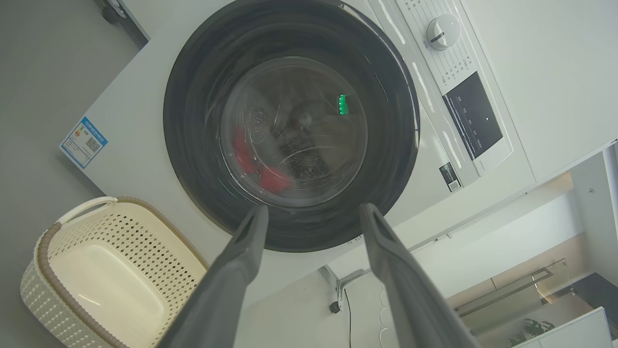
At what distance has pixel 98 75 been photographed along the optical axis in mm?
677

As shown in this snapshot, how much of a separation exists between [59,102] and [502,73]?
1404 mm

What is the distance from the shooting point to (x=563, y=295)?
190.6 centimetres

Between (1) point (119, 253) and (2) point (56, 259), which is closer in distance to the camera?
(2) point (56, 259)

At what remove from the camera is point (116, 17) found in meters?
0.82

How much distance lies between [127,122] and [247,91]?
23.8 centimetres

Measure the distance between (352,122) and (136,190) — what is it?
0.46 m

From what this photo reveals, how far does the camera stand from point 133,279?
462mm

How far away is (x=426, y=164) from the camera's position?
44.9 cm

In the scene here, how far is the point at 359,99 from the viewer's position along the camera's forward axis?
41.8cm

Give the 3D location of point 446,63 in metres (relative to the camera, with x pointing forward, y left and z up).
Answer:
(0.398, -0.235, 0.178)

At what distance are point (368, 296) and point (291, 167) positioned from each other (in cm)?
158.1

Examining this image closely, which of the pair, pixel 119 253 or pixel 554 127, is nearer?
pixel 119 253

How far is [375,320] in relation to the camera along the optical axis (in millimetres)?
1564

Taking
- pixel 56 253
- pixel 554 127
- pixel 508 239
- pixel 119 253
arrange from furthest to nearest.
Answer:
pixel 508 239, pixel 554 127, pixel 119 253, pixel 56 253

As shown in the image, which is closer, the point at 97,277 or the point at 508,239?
the point at 97,277

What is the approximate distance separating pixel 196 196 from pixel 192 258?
0.14m

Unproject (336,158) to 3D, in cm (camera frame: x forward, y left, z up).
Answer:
(47.9, -5.6, 1.7)

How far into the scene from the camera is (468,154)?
44.6 centimetres

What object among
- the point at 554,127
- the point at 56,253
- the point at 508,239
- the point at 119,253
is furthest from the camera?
the point at 508,239

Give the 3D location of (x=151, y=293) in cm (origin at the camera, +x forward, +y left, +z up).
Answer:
(47.3, 32.6, -26.0)

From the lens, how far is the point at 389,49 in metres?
0.36

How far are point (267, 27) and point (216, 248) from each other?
1.486 feet
